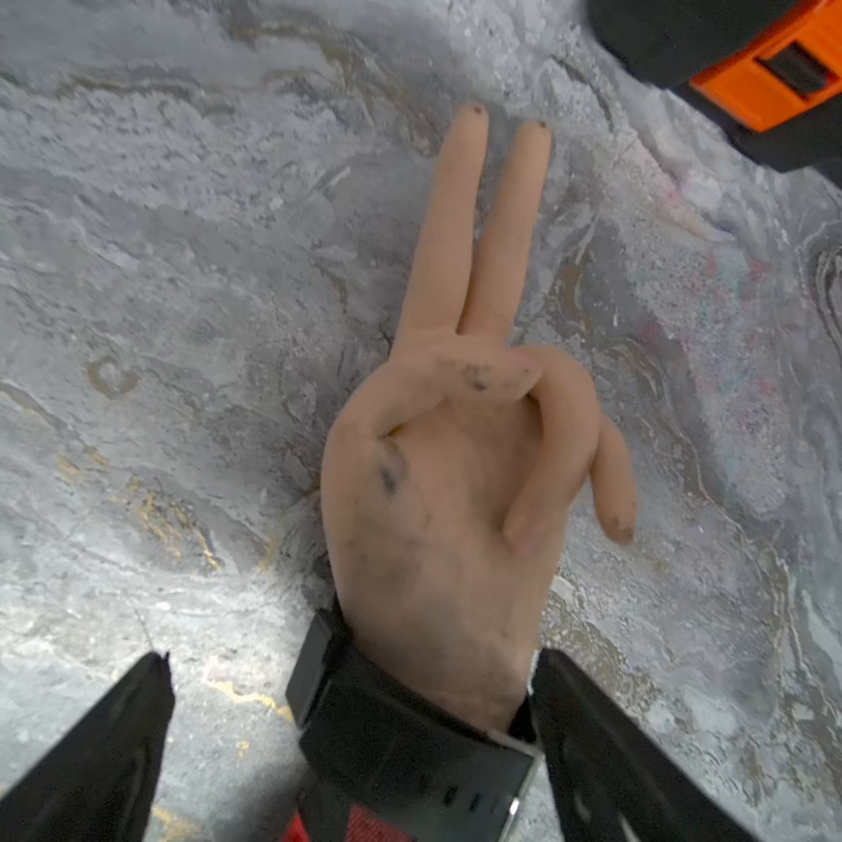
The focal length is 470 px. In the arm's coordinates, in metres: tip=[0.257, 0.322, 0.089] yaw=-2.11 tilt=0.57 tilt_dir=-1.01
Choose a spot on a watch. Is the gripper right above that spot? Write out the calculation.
Watch: at (442, 776)
Going straight down, the gripper lands at: (300, 569)
Offset right in the image ≈ 0.025 m
Offset up in the image ≈ -0.030 m
Image right, in the arm's axes = (cos(yaw), sin(yaw)) = (cos(-2.11), sin(-2.11)) = (-0.513, -0.858)
Image up, in the arm's axes = (-sin(yaw), cos(yaw)) = (0.858, -0.513)
Move = offset right · image right + offset up · image up = 0.025 · (-0.513, -0.858) + (-0.030) · (0.858, -0.513) = (-0.039, -0.006) m
New position = tip + move = (0.257, 0.322) + (-0.039, -0.006) = (0.218, 0.316) m
Distance to move = √((-0.039)² + (-0.006)²) = 0.039 m
Lined up (within 0.02 m)? 0.039 ≥ 0.02, so no
